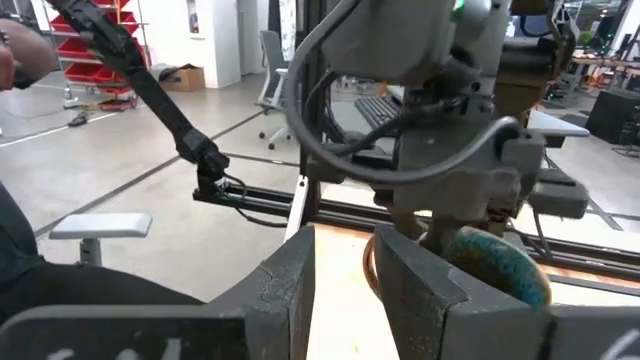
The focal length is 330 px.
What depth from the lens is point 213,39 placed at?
16.501ft

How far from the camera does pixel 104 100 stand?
435.7cm

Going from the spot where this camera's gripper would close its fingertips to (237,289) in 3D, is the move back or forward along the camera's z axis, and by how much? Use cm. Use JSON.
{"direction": "back", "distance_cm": 4.5}

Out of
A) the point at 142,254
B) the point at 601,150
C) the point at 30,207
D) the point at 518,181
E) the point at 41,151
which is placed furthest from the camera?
the point at 601,150

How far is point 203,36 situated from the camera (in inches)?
198.16

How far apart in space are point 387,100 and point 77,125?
378.0cm

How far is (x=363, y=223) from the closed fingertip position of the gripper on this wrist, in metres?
0.570

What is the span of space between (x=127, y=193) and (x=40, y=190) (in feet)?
2.016

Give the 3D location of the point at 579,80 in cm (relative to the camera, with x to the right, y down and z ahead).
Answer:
(403.7, -156.6, 495.4)

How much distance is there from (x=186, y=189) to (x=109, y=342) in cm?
259.7

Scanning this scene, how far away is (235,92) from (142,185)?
3.243m

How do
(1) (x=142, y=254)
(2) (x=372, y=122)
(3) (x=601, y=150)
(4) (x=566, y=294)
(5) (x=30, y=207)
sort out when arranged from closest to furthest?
(4) (x=566, y=294)
(2) (x=372, y=122)
(1) (x=142, y=254)
(5) (x=30, y=207)
(3) (x=601, y=150)

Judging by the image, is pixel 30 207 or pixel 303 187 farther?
pixel 30 207

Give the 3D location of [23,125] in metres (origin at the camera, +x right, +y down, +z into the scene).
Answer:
(-3.191, -0.615, 3.495)

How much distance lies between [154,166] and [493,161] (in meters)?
3.010

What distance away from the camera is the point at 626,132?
3.609 metres

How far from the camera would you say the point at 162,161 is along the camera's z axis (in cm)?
287.1

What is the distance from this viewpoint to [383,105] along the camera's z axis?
1.255 meters

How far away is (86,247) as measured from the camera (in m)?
0.734

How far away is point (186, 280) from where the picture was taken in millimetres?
1615

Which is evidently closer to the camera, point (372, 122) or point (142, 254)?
point (372, 122)

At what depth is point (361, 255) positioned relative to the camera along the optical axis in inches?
23.78

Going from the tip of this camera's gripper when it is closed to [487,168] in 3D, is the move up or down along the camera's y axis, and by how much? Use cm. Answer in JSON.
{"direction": "up", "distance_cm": 2.5}

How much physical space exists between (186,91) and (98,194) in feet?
11.065

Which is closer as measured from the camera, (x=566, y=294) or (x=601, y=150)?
(x=566, y=294)

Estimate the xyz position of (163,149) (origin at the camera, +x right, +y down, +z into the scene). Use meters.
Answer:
(-1.490, -0.316, 3.132)

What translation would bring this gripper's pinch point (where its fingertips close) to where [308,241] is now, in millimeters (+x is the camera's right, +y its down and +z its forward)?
(-13, -2, -18)
